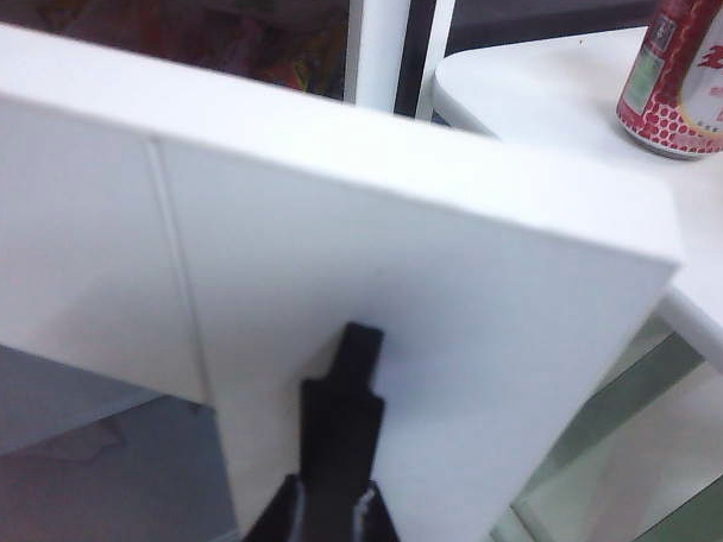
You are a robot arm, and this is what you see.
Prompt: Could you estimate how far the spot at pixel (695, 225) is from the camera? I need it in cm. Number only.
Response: 26.6

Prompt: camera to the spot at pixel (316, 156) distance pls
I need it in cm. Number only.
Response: 8.9

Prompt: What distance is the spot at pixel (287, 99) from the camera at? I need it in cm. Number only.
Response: 9.7

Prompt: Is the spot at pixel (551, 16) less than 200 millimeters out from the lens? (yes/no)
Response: no

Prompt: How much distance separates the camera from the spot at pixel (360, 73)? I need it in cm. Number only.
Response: 34.5

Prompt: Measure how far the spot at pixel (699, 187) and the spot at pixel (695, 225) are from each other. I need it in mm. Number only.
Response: 36

